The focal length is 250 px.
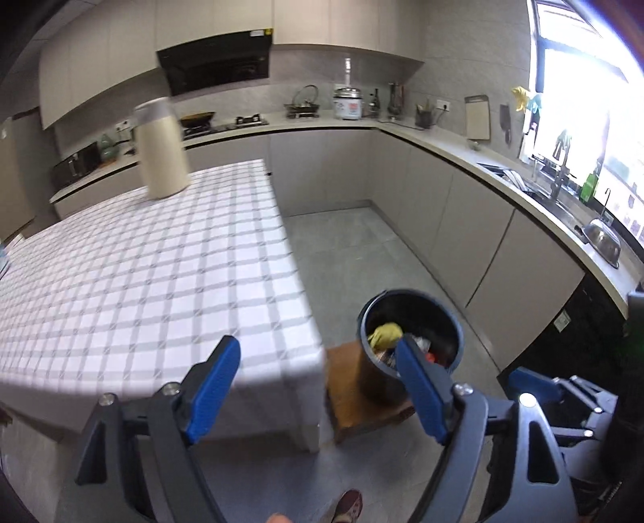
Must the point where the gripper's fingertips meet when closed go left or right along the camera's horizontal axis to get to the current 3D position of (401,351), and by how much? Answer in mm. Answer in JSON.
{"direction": "right", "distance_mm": 44}

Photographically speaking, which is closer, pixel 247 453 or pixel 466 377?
pixel 247 453

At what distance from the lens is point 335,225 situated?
2.028 metres

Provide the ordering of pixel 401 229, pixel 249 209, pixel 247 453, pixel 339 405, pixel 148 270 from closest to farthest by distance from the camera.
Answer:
pixel 148 270, pixel 249 209, pixel 339 405, pixel 247 453, pixel 401 229

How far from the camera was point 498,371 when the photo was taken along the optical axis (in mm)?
1010

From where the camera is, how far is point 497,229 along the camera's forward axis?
920mm

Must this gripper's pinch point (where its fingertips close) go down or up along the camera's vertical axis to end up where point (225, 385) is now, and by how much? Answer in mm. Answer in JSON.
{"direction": "down", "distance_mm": 18}

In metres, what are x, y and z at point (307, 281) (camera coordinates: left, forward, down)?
(0.042, 1.571, 0.047)

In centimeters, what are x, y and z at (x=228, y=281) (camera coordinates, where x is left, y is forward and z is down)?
(11.6, 31.9, 1.1)

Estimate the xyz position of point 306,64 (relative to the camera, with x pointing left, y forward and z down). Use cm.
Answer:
(7.5, 164.4, -191.7)

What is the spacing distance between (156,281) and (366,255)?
1.559 meters

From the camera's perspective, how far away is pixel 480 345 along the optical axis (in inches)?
45.56

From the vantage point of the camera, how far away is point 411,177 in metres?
1.499

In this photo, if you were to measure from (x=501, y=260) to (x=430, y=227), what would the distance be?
23.46 inches

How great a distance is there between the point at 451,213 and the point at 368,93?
166.2 cm

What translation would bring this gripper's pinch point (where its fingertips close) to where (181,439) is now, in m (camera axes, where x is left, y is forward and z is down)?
(0.042, -0.075, 0.018)

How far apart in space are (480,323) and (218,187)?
1419 millimetres

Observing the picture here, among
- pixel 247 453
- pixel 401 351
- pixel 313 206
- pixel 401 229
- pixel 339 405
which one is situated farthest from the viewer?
pixel 313 206

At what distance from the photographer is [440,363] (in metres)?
0.520

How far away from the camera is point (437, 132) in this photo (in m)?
1.639

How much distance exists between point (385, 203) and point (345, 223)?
1.255 feet

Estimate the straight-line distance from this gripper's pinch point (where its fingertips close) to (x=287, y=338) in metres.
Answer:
0.133

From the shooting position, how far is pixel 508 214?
0.830 m

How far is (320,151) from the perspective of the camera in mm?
1786

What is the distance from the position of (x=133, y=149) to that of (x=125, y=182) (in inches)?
12.91

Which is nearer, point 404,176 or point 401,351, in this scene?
point 401,351

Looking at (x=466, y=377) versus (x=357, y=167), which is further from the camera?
(x=357, y=167)
